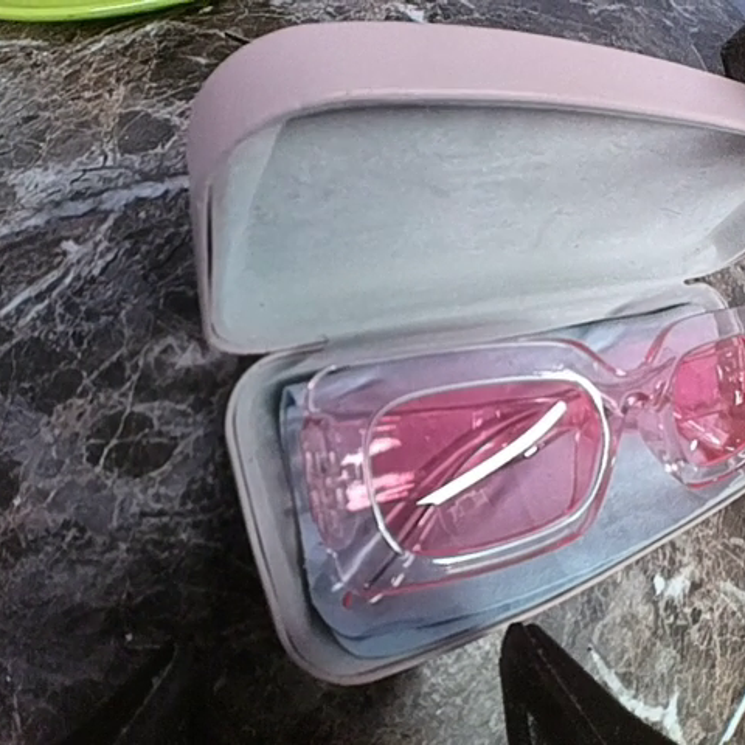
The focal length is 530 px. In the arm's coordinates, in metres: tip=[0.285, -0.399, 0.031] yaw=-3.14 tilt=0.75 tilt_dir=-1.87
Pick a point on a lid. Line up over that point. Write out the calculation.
Lid: at (398, 177)
Where the gripper would land: (353, 653)
Error right in the image ≈ -0.002 m
Error up in the image ≈ 0.077 m
Image right, in the arm's axes = (cos(yaw), sin(yaw)) = (cos(-3.14), sin(-3.14)) = (-1.000, -0.002)
Image up, in the arm's axes = (-sin(yaw), cos(yaw)) = (0.002, -1.000)
Move = error right · image right + error up · image up = -0.002 · (-1.000, -0.002) + 0.077 · (0.002, -1.000) = (0.002, -0.077) m
Target = tip + move = (0.285, -0.399) + (0.002, -0.077) = (0.287, -0.476) m
Length of the move = √(0.002² + (-0.077)²) = 0.077 m
Lined up to begin with (within 0.02 m)? 0.077 ≥ 0.02, so no
